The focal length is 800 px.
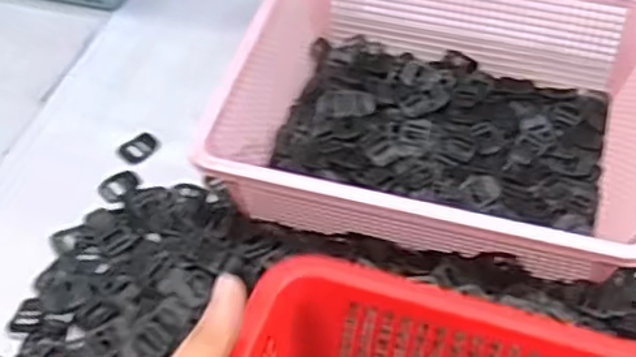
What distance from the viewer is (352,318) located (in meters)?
0.556

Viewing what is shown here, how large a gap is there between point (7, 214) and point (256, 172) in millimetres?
267

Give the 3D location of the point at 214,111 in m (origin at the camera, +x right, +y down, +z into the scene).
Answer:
(-0.088, -0.057, 0.686)

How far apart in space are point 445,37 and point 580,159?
198mm

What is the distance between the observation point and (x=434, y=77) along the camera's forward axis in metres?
0.840

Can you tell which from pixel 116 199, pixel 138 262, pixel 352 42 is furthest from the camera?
pixel 352 42

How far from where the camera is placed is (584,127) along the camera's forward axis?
0.800 metres

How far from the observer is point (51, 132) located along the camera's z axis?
0.844 meters

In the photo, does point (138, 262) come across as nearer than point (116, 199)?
Yes

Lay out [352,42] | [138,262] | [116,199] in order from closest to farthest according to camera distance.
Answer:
1. [138,262]
2. [116,199]
3. [352,42]

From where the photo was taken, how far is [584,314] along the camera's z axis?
0.631 meters

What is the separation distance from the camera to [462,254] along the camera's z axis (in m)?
0.666

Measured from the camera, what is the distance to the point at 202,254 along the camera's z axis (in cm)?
70.0

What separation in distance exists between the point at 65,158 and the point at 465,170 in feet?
1.310

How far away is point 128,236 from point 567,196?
41.8 centimetres

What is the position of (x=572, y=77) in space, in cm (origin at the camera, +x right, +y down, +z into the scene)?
(27.0, -10.7, 82.9)

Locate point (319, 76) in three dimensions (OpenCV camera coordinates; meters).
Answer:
(0.003, -0.109, 0.851)

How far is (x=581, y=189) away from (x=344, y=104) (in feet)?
0.828

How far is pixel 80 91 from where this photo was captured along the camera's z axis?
2.940 ft

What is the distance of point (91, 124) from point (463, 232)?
0.416m

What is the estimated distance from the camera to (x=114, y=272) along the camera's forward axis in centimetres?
73.1

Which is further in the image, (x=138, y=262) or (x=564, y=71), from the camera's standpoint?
(x=564, y=71)
